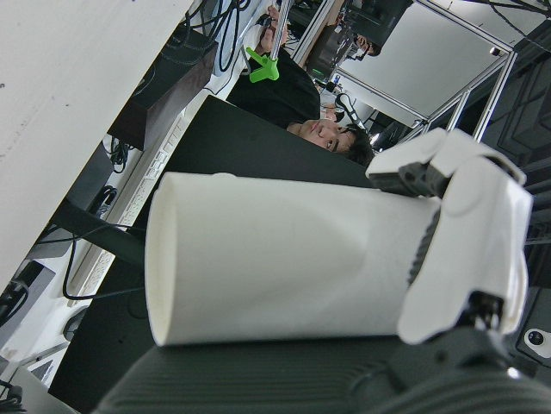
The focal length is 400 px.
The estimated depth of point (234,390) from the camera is 8.2 cm.
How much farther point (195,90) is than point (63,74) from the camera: 35.3 cm.
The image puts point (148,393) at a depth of 7.8 cm.
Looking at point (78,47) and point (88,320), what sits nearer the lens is point (78,47).
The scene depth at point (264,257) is 10.1 cm.
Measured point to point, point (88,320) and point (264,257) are 59.9 cm apart.
